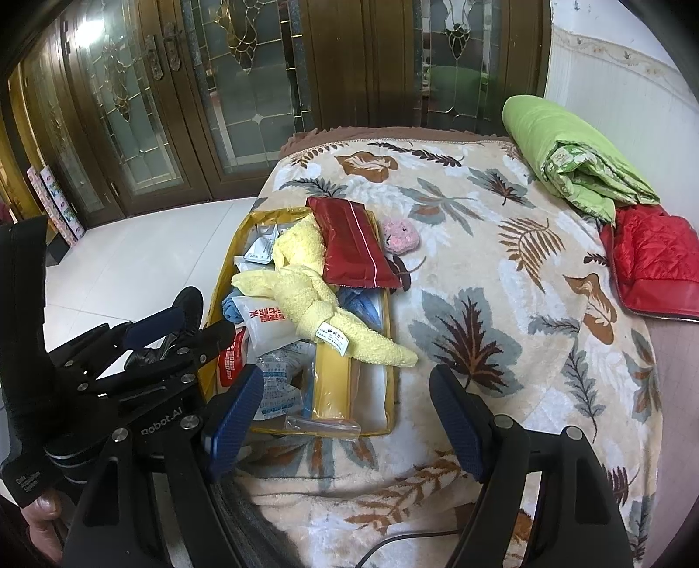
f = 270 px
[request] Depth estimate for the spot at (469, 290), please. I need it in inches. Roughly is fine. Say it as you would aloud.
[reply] thirteen inches
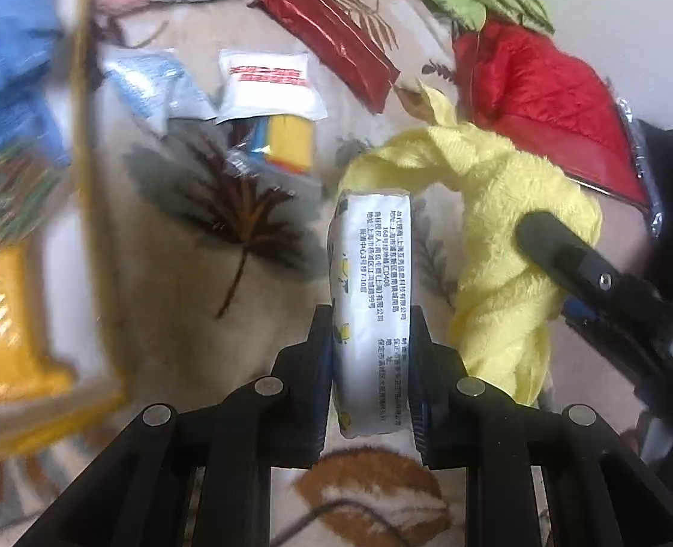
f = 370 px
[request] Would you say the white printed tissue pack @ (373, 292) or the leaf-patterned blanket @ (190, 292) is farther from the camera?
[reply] the leaf-patterned blanket
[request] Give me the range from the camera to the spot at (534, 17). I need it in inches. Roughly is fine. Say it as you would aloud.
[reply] nineteen inches
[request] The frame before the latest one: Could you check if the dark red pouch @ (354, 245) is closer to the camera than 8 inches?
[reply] no
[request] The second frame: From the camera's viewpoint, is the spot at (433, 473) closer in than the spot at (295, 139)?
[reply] no
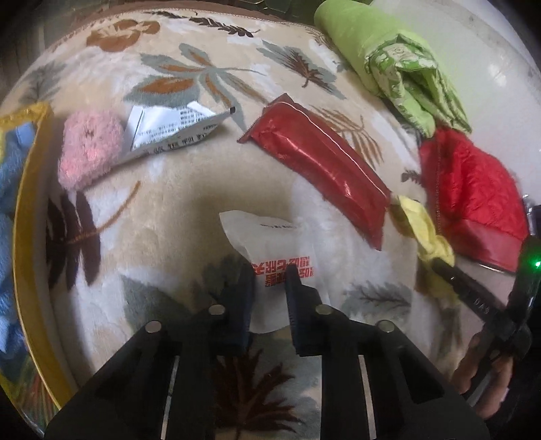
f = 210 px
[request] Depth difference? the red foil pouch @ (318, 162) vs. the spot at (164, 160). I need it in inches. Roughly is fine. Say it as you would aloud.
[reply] one inch
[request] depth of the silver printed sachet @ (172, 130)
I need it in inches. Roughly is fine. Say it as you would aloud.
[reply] five inches
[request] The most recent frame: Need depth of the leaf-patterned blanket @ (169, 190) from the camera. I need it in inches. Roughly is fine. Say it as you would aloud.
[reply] five inches
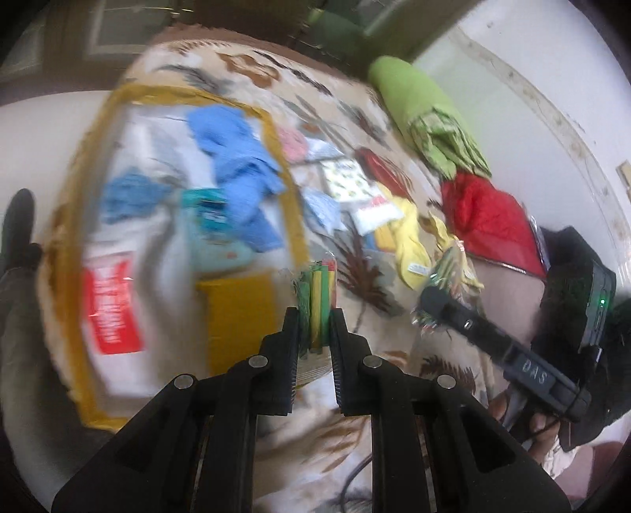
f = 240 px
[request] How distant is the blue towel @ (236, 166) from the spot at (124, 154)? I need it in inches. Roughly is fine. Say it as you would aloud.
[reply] five inches
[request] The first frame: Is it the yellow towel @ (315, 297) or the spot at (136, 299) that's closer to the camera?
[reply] the yellow towel @ (315, 297)
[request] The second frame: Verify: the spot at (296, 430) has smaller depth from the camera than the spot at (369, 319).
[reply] yes
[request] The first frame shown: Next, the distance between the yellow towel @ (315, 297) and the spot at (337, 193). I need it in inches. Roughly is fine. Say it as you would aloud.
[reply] eleven inches
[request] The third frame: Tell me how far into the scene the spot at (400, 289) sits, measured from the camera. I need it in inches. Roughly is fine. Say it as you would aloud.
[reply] seven inches
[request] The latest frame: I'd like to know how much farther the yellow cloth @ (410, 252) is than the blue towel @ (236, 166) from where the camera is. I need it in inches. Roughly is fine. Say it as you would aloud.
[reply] six inches
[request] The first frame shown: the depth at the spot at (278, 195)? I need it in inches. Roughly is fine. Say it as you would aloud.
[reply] nineteen inches
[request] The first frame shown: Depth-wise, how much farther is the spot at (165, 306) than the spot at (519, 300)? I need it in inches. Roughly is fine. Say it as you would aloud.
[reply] twenty-three inches
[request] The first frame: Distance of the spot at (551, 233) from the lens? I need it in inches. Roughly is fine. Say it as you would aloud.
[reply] fifteen inches
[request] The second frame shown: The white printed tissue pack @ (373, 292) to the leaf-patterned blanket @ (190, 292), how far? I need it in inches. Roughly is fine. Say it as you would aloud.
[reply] five inches
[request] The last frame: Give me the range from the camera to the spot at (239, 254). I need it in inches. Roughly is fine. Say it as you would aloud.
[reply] seven inches
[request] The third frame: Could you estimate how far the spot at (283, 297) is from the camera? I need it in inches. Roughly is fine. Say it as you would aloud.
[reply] five inches
